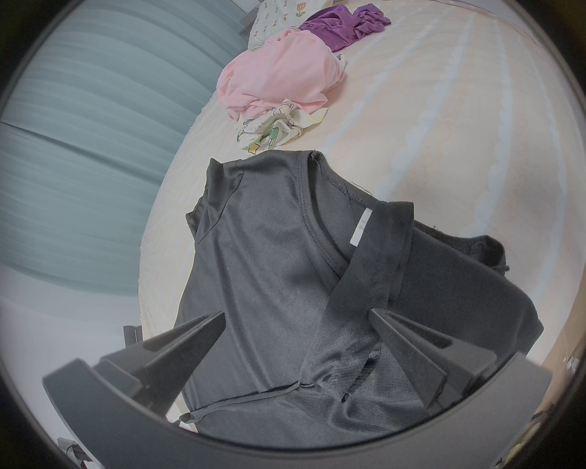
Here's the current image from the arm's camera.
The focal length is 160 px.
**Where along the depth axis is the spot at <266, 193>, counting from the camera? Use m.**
Its depth is about 0.186 meters.

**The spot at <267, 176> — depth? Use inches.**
Approximately 7.5 inches.

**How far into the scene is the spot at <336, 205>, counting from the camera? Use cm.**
13.6 centimeters.

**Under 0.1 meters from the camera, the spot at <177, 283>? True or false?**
false

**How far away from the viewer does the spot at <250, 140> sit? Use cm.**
The spot at <250, 140> sits about 19.6 centimeters away.

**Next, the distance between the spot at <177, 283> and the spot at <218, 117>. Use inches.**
approx 21.3 inches

